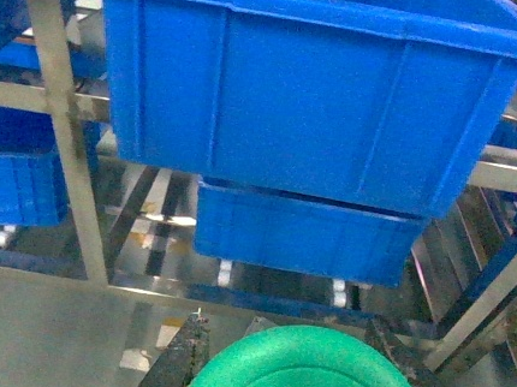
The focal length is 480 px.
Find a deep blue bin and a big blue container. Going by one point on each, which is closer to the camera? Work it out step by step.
Deep blue bin: at (330, 61), depth ≈ 35.8 cm
Big blue container: at (271, 228), depth ≈ 89.5 cm
Depths: 35.8 < 89.5
Closer to the camera: deep blue bin
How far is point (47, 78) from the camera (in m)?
0.556
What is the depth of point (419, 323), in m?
0.893
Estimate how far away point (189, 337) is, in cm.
8.5
